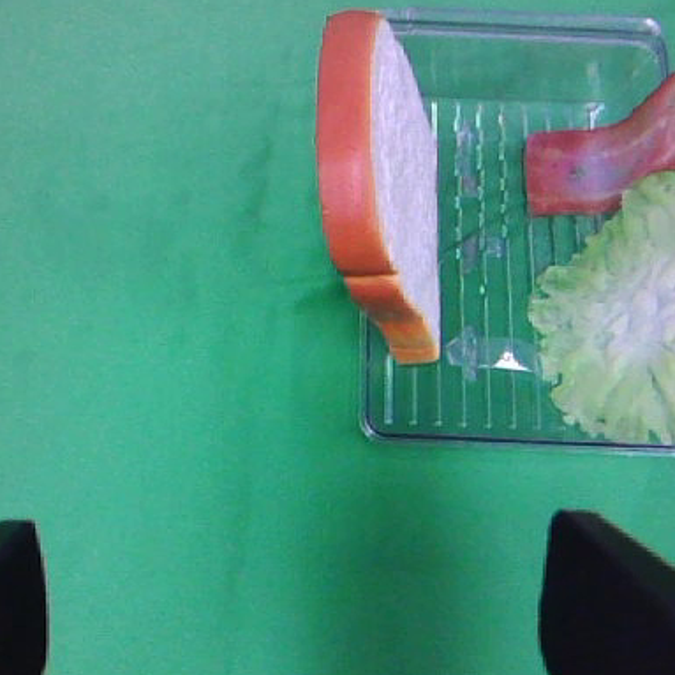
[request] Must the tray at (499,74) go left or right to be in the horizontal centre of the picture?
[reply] left
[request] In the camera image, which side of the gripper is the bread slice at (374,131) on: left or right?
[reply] right
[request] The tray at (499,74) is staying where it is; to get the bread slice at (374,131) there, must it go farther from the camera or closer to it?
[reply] farther
